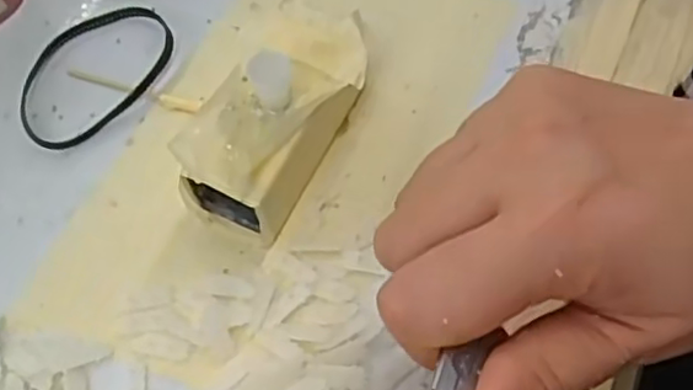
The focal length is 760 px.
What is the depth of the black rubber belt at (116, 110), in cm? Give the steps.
Opposite edges: (24, 131), (163, 19)
Real size ≈ 7.1 cm
Size in pixels = √((163 - 24)² + (131 - 19)²) = 179 px
Distance from the camera = focal length · real size / size in pixels = 760 · 7.1 / 179 = 30.1 cm
